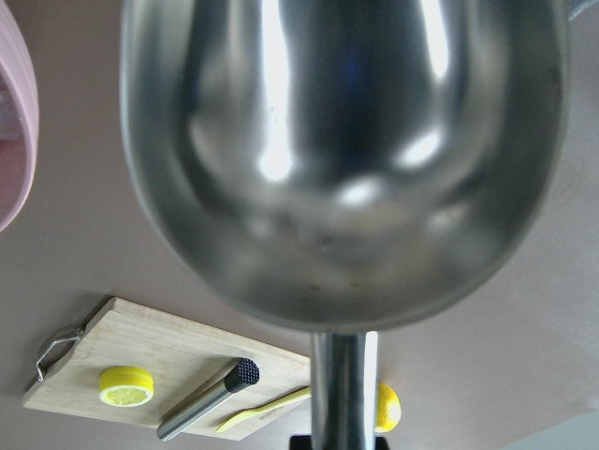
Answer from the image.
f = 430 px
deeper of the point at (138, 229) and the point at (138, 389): The point at (138, 389).
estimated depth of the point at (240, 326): 50 cm.
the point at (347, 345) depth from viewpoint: 11 cm.
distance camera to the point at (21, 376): 51 cm.
